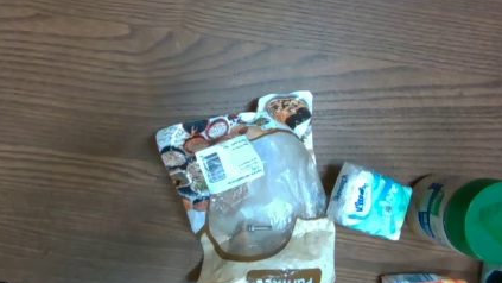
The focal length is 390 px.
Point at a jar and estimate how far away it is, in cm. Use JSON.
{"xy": [480, 215], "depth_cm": 29.4}
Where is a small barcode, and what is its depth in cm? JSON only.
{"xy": [216, 174], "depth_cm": 31.6}
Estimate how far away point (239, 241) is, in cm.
35.0
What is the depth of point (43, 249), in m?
0.363
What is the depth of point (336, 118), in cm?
36.9
